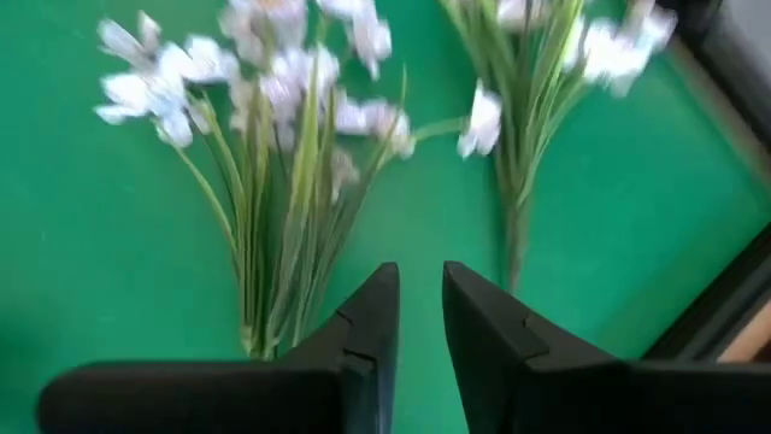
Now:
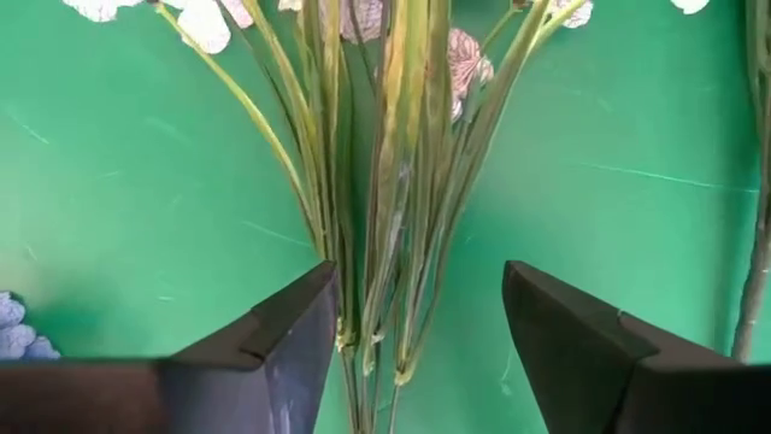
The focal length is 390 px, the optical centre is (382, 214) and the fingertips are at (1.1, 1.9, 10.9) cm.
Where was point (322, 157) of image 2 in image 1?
[249, 220]
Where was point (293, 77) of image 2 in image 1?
[235, 170]
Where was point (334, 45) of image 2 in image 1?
[263, 154]
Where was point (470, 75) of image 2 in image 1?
[343, 176]
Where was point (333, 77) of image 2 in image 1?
[261, 173]
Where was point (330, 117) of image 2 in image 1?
[257, 196]
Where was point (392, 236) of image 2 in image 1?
[291, 269]
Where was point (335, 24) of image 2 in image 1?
[266, 143]
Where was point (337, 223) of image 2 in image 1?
[255, 262]
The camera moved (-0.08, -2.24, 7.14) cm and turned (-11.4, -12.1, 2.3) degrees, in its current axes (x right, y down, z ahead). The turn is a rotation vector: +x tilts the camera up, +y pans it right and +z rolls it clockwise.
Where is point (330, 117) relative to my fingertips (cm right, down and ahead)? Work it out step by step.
In image 1: (257, 196)
Lens distortion: small
Corrected for the turn = (257, 196) rotated by (11.4, 12.1, -2.3) degrees = (339, 122)
Parallax in x = 339 - 330 = 9 px, too small to triangulate
Depth by eye ≈ 12.8 cm
Right of the camera = (x - centre x) × depth / focal length = (330 - 382) × 12.8 / 390 = -1.7 cm
Down from the camera = (y - centre y) × depth / focal length = (117 - 214) × 12.8 / 390 = -3.2 cm
Offset = (right, down, depth) - fingertips = (-1.7, -3.2, 12.8) - (1.1, 1.9, 10.9) = (-2.8, -5.1, 1.9) cm
If I closed now, would that point be between the fingertips? no
